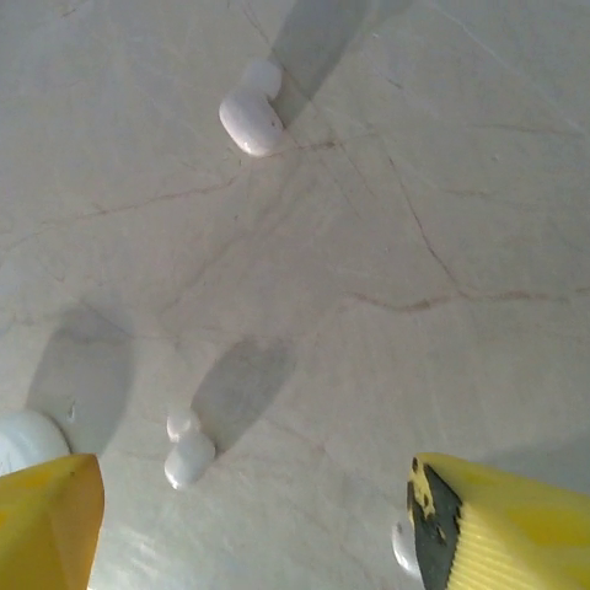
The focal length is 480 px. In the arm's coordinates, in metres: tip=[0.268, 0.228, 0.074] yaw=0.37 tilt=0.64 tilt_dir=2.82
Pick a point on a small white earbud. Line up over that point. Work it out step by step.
Small white earbud: pixel (188, 450)
Where the gripper would land: (354, 399)
Offset right in the image ≈ -0.056 m
Offset up in the image ≈ -0.023 m
Image right, in the arm's axes = (cos(yaw), sin(yaw)) = (cos(0.37), sin(0.37)) = (0.932, 0.362)
Image up, in the arm's axes = (-sin(yaw), cos(yaw)) = (-0.362, 0.932)
Move = offset right * image right + offset up * image up = -0.056 * (0.932, 0.362) + (-0.023) * (-0.362, 0.932) = (-0.044, -0.042) m
Goal = tip + move = (0.268, 0.228) + (-0.044, -0.042) = (0.224, 0.186) m
Distance to move = sqrt((-0.044)^2 + (-0.042)^2) = 0.061 m
Lined up before moving (within 0.02 m)? 0.061 >= 0.02, so no
